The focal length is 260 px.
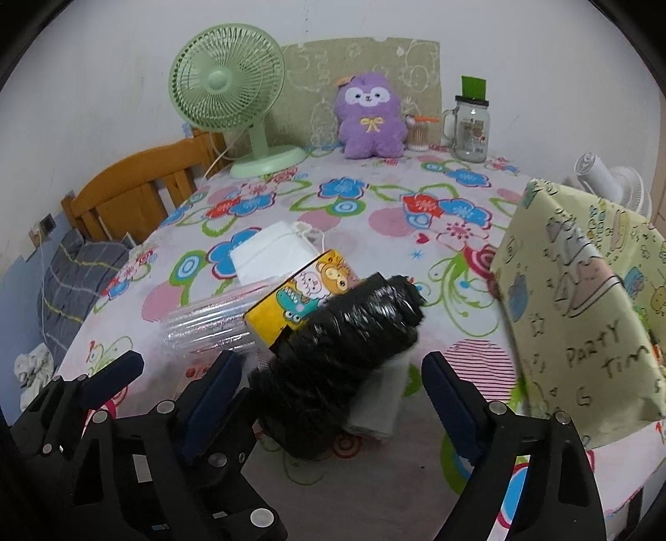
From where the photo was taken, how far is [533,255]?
12.2 cm

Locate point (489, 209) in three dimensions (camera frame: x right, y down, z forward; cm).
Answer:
(21.0, -10.0, 28.3)

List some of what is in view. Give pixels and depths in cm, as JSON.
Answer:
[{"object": "black plastic-bag roll", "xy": [354, 329], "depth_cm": 10.9}]

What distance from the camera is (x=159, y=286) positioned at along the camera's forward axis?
0.25 meters

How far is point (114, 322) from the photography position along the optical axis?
0.698ft

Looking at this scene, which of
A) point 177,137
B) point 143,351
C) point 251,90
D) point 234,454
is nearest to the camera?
point 234,454

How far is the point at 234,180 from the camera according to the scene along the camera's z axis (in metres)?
0.47

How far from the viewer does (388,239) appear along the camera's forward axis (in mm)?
254

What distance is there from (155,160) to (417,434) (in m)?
0.85

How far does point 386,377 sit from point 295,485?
8.1cm

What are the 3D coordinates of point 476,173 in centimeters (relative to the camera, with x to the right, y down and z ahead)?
(26.7, -20.5, 38.2)

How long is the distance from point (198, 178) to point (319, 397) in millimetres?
760

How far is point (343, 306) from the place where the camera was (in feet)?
0.38

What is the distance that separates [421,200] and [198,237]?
0.986 ft

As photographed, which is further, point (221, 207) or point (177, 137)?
point (177, 137)

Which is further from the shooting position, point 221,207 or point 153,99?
point 153,99

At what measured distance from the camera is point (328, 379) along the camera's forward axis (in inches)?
4.26

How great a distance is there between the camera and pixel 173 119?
50.8 cm
